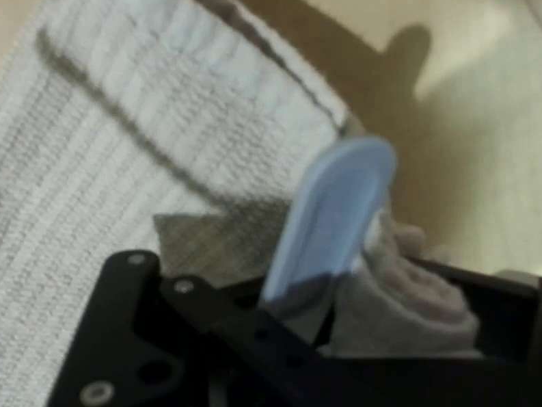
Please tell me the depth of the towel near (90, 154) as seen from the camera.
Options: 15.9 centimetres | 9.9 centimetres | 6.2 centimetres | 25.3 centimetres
15.9 centimetres

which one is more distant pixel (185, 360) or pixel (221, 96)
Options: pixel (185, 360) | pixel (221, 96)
pixel (221, 96)

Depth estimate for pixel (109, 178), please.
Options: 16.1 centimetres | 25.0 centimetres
16.1 centimetres

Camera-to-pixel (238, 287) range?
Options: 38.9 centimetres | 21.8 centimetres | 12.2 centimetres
12.2 centimetres

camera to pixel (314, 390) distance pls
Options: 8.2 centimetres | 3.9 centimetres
8.2 centimetres

